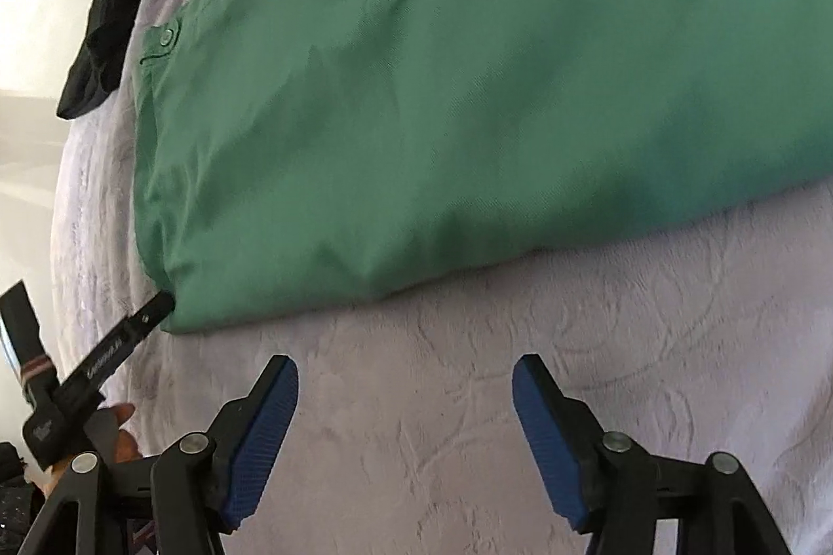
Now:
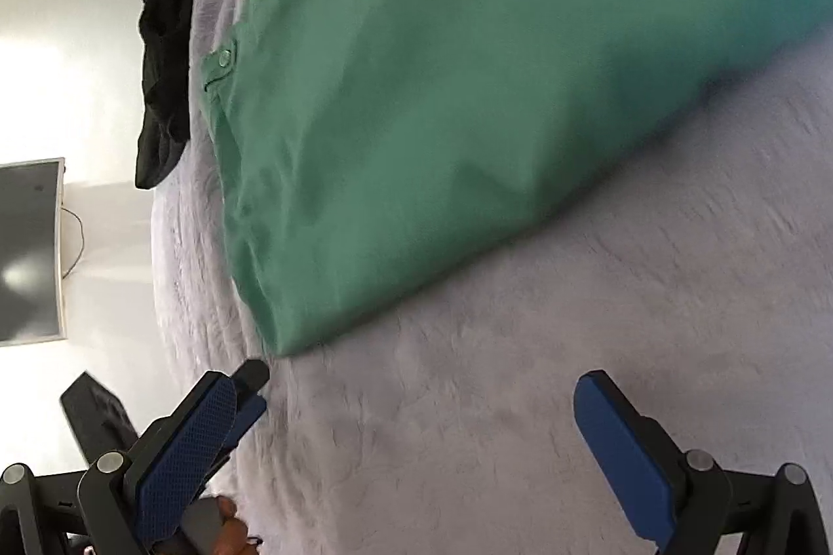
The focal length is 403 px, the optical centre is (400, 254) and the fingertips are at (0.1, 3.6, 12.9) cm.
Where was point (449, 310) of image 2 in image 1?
[300, 339]
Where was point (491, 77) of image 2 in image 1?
[363, 182]
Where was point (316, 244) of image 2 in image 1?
[207, 253]
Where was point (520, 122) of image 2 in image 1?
[374, 228]
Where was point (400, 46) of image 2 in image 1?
[306, 115]
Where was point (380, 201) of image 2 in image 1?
[261, 240]
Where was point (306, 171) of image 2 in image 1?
[207, 188]
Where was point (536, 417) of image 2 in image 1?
[352, 442]
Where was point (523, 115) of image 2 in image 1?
[377, 224]
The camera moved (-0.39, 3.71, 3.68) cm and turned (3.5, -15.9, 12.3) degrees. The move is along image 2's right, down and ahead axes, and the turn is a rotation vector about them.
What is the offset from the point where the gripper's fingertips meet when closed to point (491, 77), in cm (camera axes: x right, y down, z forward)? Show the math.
Match in image 1: (363, 182)
Lens distortion: too large to triangulate
Estimated depth ≈ 12.2 cm
Right of the camera ≈ 3.0 cm
Down from the camera ≈ -5.9 cm
Offset = (right, down, depth) - fingertips = (3.0, -5.9, 12.2) - (0.1, 3.6, 12.9) = (2.9, -9.5, -0.7) cm
Between the fingers? no
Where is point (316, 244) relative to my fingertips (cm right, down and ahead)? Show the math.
Match in image 1: (207, 253)
Lens distortion: small
Corrected for the turn = (207, 253) rotated by (-3.5, 15.9, -12.3) degrees = (336, 303)
Parallax in y = 303 - 244 = 59 px
Pixels from centre = 303 - 254 = 49 px
Depth = (focal length * move down - pixels from centre * move ahead) / parallax = (403 * 3.71 - 49 * 3.68) / 59 = (1495.13 - 180.32) / 59 = 1314.81 / 59 = 22.3 cm
Right of the camera = (x - centre x) * depth / focal length = (316 - 400) * 22.3 / 403 = -4.6 cm
Down from the camera = (y - centre y) * depth / focal length = (244 - 254) * 22.3 / 403 = -0.6 cm
Offset = (right, down, depth) - fingertips = (-4.6, -0.6, 22.3) - (0.1, 3.6, 12.9) = (-4.7, -4.2, 9.4) cm
Between the fingers? no
